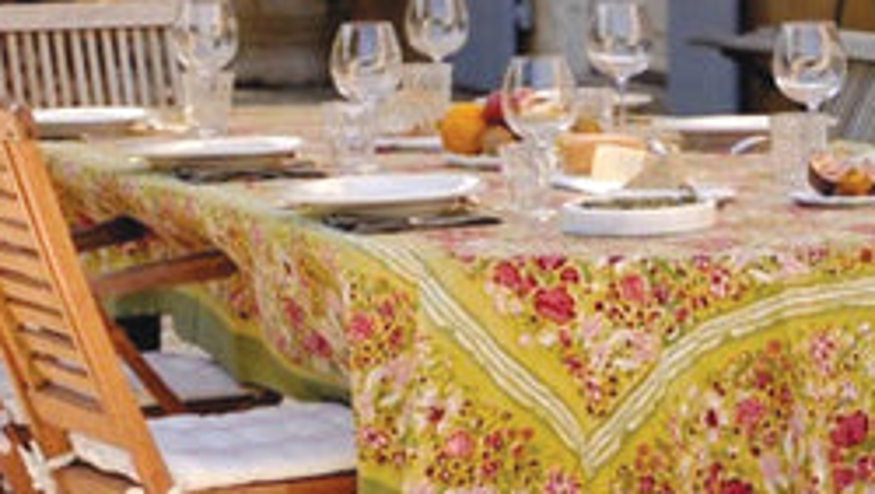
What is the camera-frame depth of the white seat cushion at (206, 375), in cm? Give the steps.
Edge pixels: (144, 357), (258, 399)
Physical span across the line of sight ≈ 17.8 cm
Span in pixels = √((258 − 144)² + (399 − 357)²) = 121 px
Focal length ≈ 4120 px
Distance = focal length × physical span / span in pixels = 4120 × 17.8 / 121 = 606.1 cm
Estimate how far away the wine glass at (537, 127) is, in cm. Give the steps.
Edge pixels: (543, 55), (543, 183)
Physical span across the line of sight ≈ 16.2 cm
Span in pixels = 183 − 55 = 128 px
Distance = focal length × physical span / span in pixels = 4120 × 16.2 / 128 = 521.4 cm
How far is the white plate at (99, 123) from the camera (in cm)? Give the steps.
Edge pixels: (32, 124), (154, 120)
Physical span across the line of sight ≈ 17.8 cm
Span in pixels = √((154 − 32)² + (124 − 120)²) = 122 px
Distance = focal length × physical span / span in pixels = 4120 × 17.8 / 122 = 601.1 cm
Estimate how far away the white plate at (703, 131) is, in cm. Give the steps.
Edge pixels: (649, 130), (770, 130)
Physical span across the line of sight ≈ 17.7 cm
Span in pixels = 770 − 649 = 121 px
Distance = focal length × physical span / span in pixels = 4120 × 17.7 / 121 = 602.7 cm
